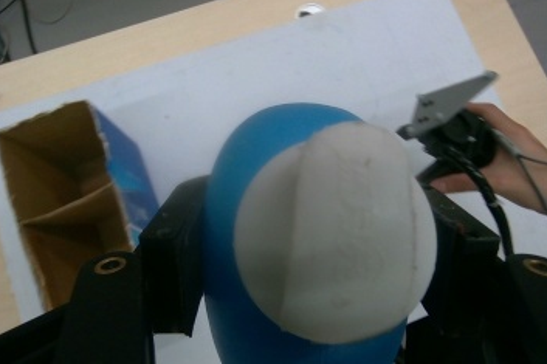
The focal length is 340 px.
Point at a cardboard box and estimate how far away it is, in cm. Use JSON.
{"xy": [79, 185], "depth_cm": 48.6}
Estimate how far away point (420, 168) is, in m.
0.521
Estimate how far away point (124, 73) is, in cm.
53.4
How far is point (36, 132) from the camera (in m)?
0.369
